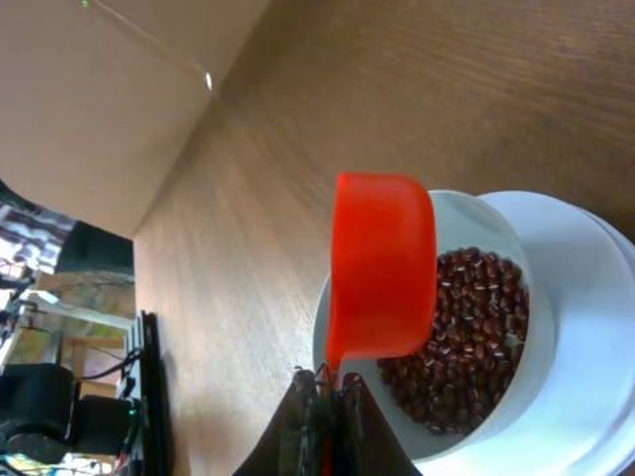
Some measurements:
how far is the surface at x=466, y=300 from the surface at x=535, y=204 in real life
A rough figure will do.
Roughly 6 cm.
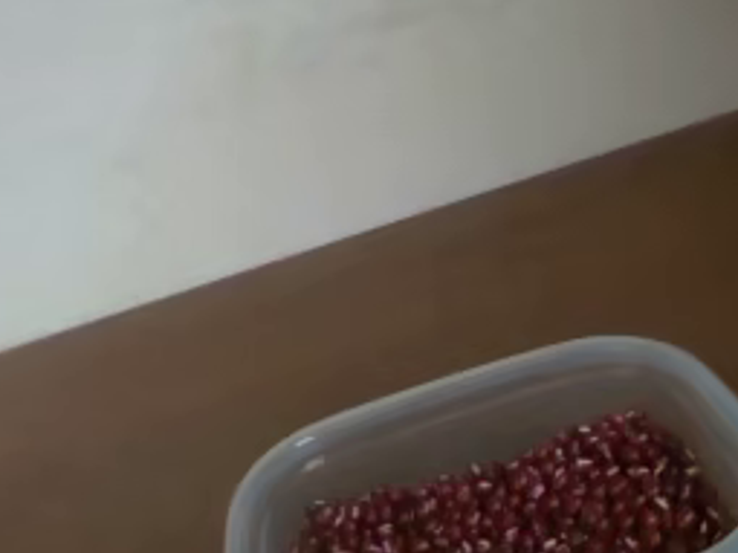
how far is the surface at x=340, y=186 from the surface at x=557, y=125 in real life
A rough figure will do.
Roughly 15 cm.
